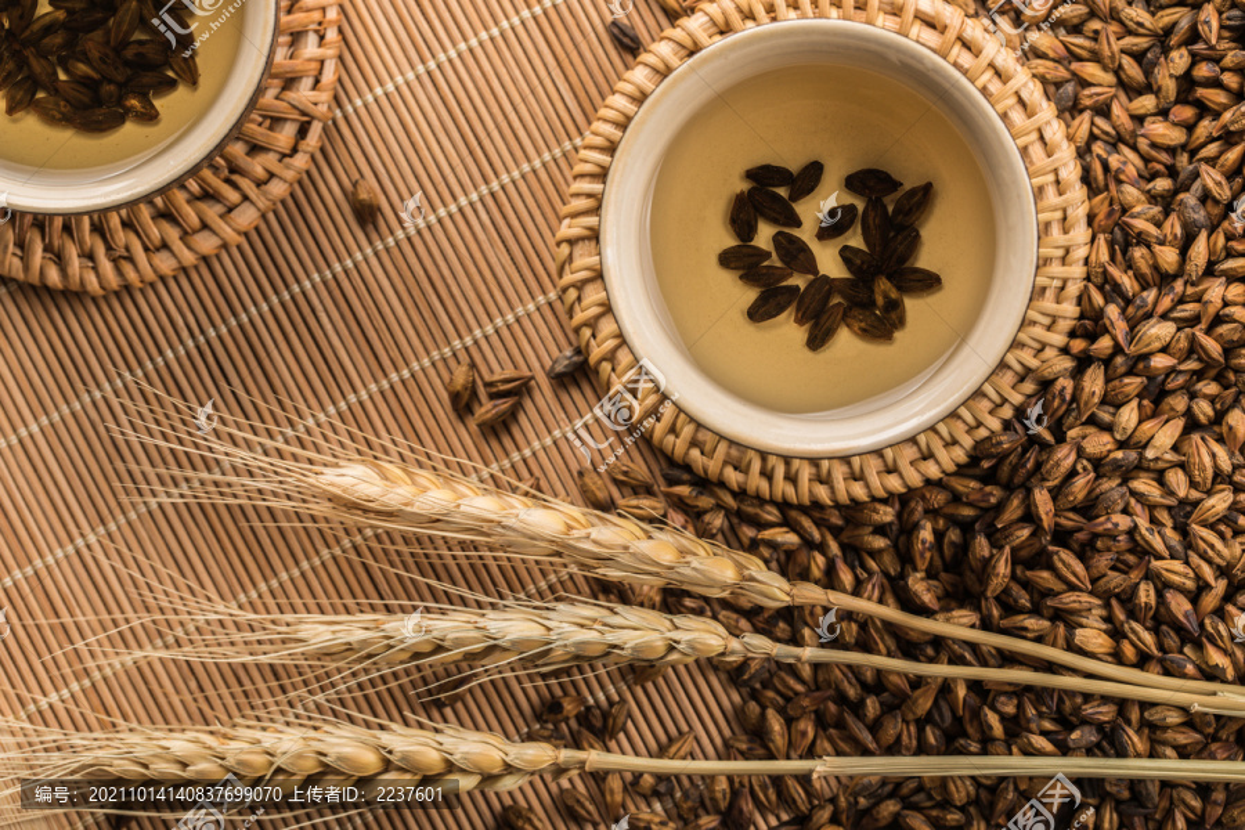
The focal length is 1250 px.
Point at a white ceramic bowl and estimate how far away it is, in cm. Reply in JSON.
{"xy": [642, 273], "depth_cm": 22.5}
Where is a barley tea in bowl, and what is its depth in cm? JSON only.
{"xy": [822, 237], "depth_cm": 23.7}
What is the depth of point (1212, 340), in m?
0.23
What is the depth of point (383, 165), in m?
0.24
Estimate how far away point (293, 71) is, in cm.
23.1
